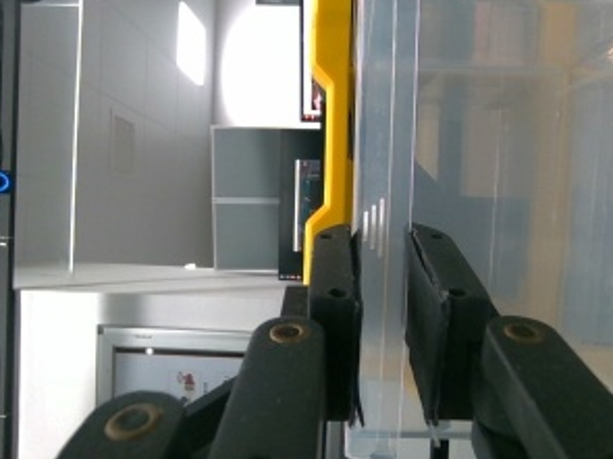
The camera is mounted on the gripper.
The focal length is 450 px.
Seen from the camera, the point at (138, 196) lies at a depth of 3005 mm.
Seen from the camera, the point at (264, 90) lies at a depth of 4120 mm.
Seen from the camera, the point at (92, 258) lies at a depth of 2561 mm.
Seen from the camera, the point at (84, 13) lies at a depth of 2590 mm.
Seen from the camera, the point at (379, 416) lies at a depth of 89 mm.
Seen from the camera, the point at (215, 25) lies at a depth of 4176 mm.
